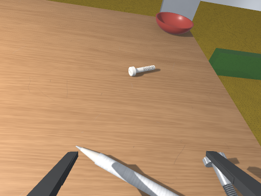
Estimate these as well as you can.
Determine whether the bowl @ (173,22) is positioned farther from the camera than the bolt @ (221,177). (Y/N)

Y

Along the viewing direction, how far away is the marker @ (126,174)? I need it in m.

0.158 m

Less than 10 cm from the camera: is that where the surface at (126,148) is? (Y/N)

N

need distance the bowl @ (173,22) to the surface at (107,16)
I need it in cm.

17.8 cm

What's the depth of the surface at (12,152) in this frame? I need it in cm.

16.6 cm

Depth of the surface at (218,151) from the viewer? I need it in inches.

8.0 in

